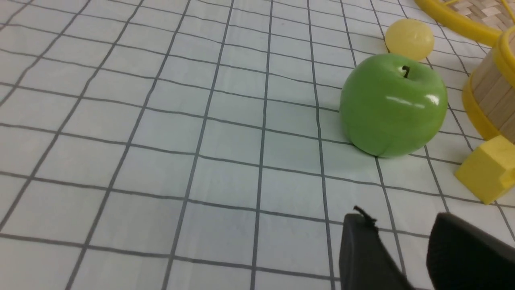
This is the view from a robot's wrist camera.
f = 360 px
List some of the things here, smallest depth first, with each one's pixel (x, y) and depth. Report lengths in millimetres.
- green apple: [391, 104], 268 mm
- yellow block: [489, 172], 290 mm
- round woven basket: [488, 95], 369 mm
- yellow ball: [413, 39], 416 mm

